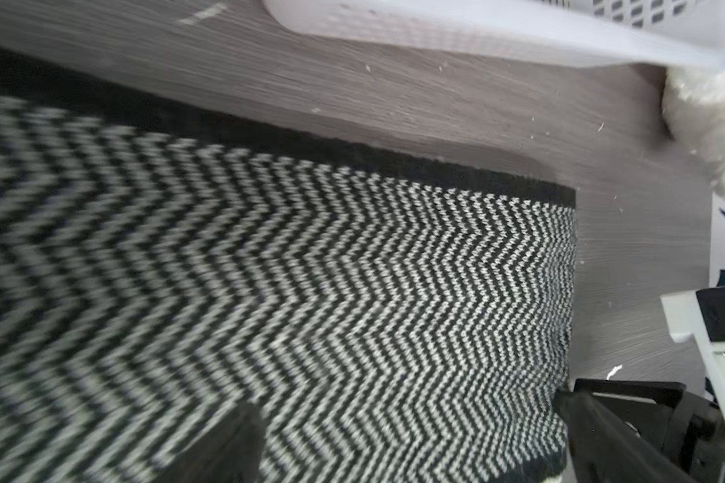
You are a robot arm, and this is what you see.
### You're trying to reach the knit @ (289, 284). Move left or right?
Easy: left.

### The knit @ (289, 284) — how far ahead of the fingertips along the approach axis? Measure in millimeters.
Roughly 81 mm.

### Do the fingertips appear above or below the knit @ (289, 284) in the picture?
The fingertips appear below the knit @ (289, 284) in the picture.

